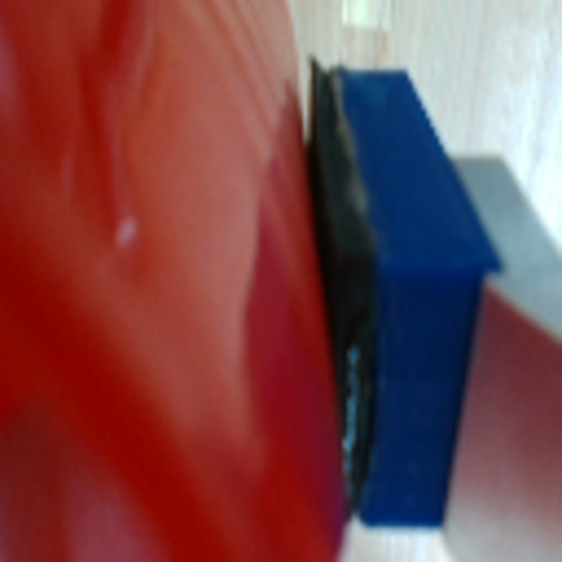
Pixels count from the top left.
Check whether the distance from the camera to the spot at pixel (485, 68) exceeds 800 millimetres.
no
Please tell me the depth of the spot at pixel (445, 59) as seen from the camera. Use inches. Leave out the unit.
14.6
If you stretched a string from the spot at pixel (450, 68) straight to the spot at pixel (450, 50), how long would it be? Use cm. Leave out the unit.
0.9
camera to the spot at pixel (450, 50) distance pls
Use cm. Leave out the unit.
36.8
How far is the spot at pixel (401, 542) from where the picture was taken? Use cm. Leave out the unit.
46.5
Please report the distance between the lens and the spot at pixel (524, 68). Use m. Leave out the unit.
0.362
